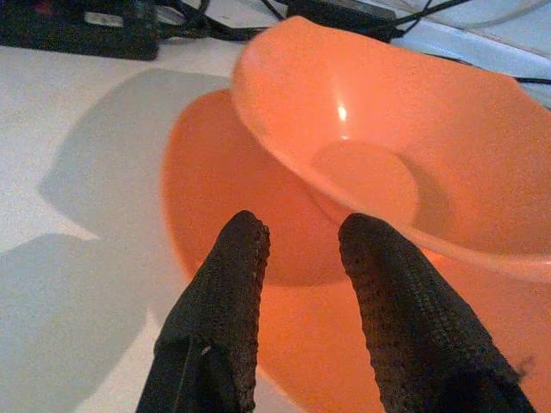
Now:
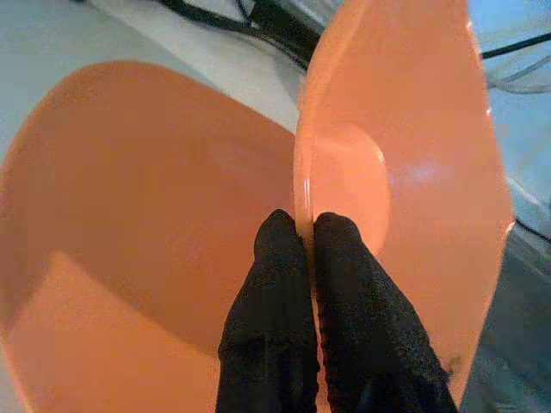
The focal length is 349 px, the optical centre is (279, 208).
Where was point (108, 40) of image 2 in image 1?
[179, 86]
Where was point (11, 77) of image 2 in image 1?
[124, 138]
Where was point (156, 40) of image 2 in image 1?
[214, 73]
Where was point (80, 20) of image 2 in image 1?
[154, 78]
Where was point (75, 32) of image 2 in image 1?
[153, 89]
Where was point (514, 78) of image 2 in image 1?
out of view
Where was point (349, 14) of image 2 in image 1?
moved
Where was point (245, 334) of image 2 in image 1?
on the gripper
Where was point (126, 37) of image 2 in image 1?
[191, 79]
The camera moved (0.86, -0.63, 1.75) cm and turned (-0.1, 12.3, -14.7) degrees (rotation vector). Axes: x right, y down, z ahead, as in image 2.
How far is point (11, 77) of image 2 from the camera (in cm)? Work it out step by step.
Match in image 1: (124, 138)
Lens distortion: small
Without the rotation = (124, 138) rotated by (0.1, -12.3, 14.7) degrees = (51, 77)
Parallax in x = 51 - 11 = 40 px
Pixels from centre = 51 - 279 = -228 px
Depth = (focal length * move right - pixels from centre * move ahead) / parallax = (349 * 0.86 - (-228) * 1.75) / 40 = (300.14 - (-399)) / 40 = 699.14 / 40 = 17.5 cm
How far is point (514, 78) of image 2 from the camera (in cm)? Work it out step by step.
Match in image 1: out of view, so can't triangulate
Estimated depth ≈ 38.8 cm
